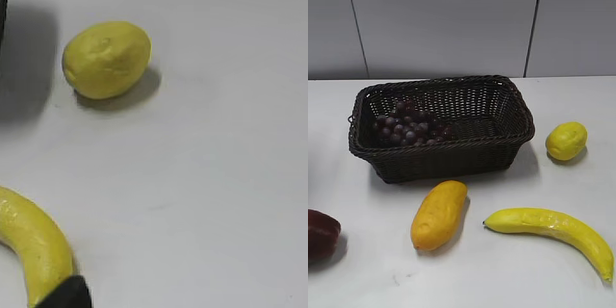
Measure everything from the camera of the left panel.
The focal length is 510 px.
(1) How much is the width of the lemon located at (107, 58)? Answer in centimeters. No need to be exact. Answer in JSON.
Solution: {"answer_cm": 8}
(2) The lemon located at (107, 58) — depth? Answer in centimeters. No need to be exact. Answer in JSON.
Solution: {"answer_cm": 47}
